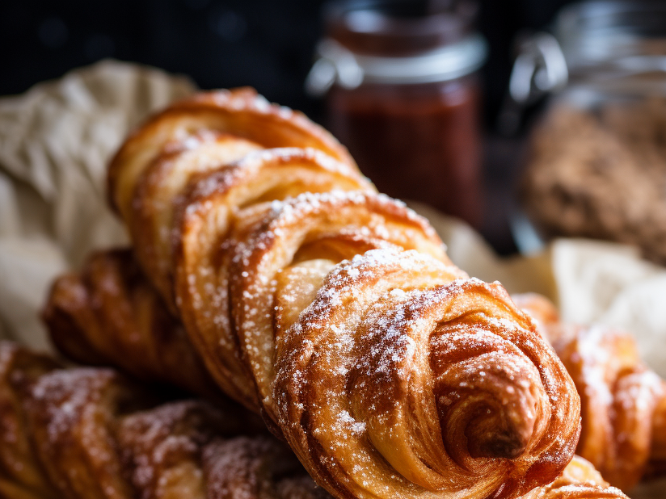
<question>Tell me how far into the scene the golden brown pastry at pixel (340, 313) sits, measured from the camera. (Unit: inches) Round it.</question>
<answer>15 inches</answer>
<question>Tell me how far into the scene point (221, 144) sits, measured from the camera. (Unit: inches) Round it.</question>
<answer>18 inches</answer>
<question>Tell me how far into the scene point (394, 341) sits, measured from the camera. (Unit: inches) Round it.</question>
<answer>14 inches</answer>
<question>Tell me how far into the scene point (141, 439) sits, measured from the camera. (Unit: inches) Round it.</question>
<answer>18 inches</answer>
<question>Tell me how far into the scene point (94, 387) sits, measured from the camera. (Unit: inches) Round it.</question>
<answer>18 inches</answer>
<question>How far would I have to move to get from point (394, 341) to the golden brown pastry at pixel (340, 313) in a straight line? (Unit: inches) Round it.</question>
<answer>1 inch</answer>
<question>I'd like to know the distance between point (94, 387) and point (221, 144). (Unit: inches) Round it.</question>
<answer>4 inches</answer>
